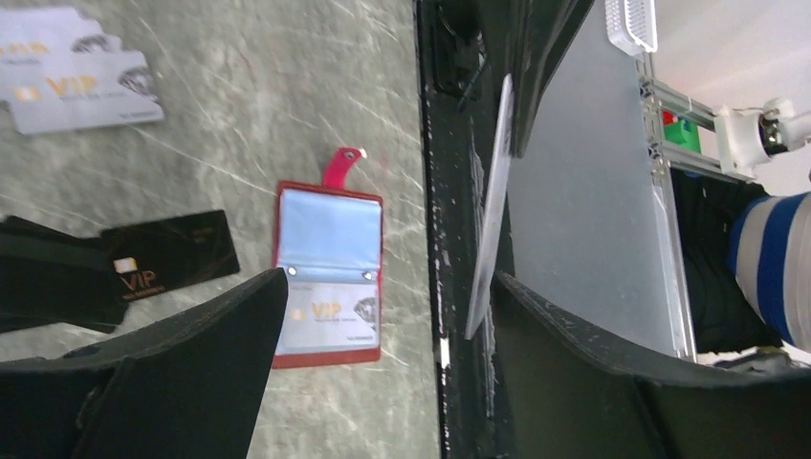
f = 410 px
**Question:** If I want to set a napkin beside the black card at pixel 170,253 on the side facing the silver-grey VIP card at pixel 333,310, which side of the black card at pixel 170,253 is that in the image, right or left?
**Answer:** right

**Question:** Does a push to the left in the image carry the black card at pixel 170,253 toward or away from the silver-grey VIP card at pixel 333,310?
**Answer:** away from

